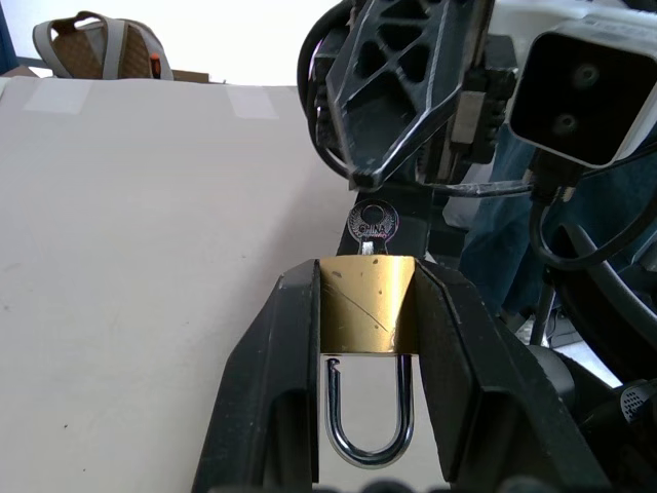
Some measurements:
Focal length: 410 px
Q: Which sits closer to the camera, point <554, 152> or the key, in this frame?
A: the key
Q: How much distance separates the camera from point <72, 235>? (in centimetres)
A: 29.6cm
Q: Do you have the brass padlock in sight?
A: yep
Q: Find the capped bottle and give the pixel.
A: I don't see the capped bottle anywhere in the frame.
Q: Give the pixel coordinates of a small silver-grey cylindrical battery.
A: I can't answer that: there isn't a small silver-grey cylindrical battery in the photo.
